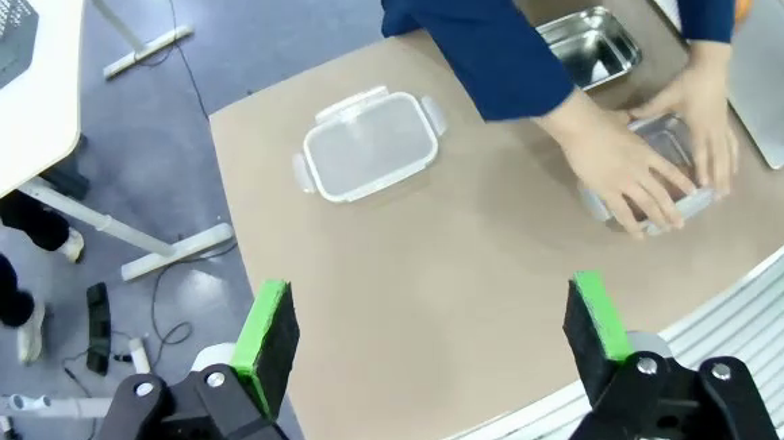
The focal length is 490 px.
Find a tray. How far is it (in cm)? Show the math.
Position in the image: (590, 41)
Edge pixels: (571, 15), (615, 77)
Size in the image = √((615 - 571)² + (77 - 15)²) = 76 px
Actual size ≈ 12.1 cm
Distance from the camera = focal length · actual size / size in the image = 490 · 12.1 / 76 = 78.0 cm
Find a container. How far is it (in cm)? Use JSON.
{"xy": [665, 132], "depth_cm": 69.7}
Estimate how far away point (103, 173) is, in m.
1.753
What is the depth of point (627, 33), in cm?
71.0
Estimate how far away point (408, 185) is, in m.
0.699
